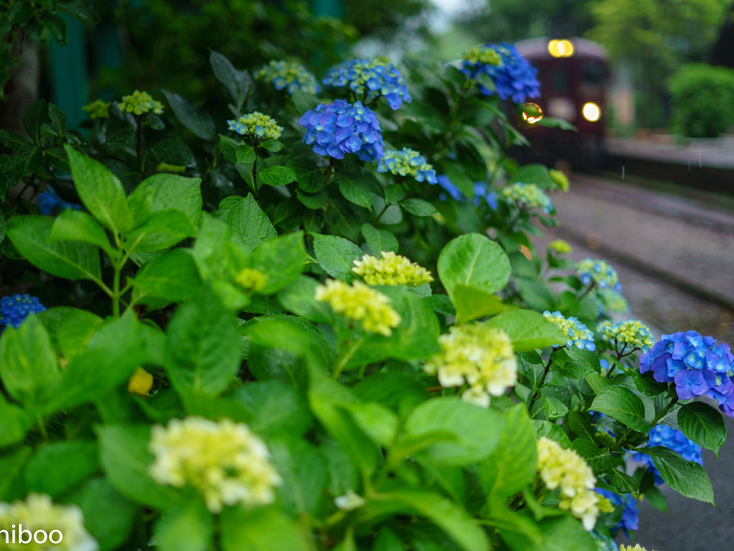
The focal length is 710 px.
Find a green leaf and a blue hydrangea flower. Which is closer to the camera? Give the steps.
Green leaf: at (203, 347), depth ≈ 76.0 cm
Blue hydrangea flower: at (698, 369), depth ≈ 98.4 cm
Depths: 76.0 < 98.4
Closer to the camera: green leaf
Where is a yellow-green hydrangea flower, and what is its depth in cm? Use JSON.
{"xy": [214, 461], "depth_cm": 65.3}
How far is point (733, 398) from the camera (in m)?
0.995
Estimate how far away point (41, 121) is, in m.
1.232
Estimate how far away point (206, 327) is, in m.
0.763
